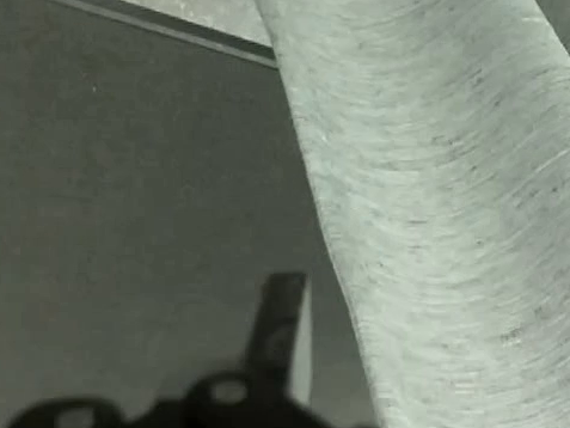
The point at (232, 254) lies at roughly two hundred four centimetres from the camera.
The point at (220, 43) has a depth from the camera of one hundred sixty-seven centimetres.
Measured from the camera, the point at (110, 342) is two hundred twenty-one centimetres away.
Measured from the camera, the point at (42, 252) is two hundred centimetres away.
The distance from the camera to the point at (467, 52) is fifty-four centimetres.
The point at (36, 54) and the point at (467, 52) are one hundred twenty-eight centimetres apart.
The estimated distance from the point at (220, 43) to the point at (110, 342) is eighty-nine centimetres.
